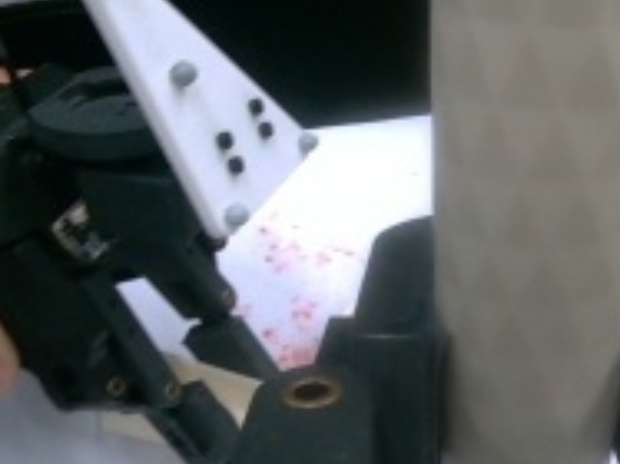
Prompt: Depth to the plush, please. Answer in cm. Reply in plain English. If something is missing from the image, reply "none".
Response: none

Prompt: Report the depth value at the point at (220, 227). Answer in cm. Reply in plain English.
Response: The range from the camera to the point at (220, 227) is 18.3 cm.

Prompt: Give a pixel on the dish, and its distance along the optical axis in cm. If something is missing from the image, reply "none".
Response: none

Prompt: how far apart the point at (24, 84) and the white textured cylinder at (561, 160)
Answer in cm. Reply in plain English. If something is missing from the image, reply "none".
Response: In the real scene, the point at (24, 84) and the white textured cylinder at (561, 160) are separated by 17.8 cm, point to point.

Prompt: What is the depth value of the point at (333, 379), in cm? Reply in plain English.
Response: The depth at the point at (333, 379) is 7.4 cm.

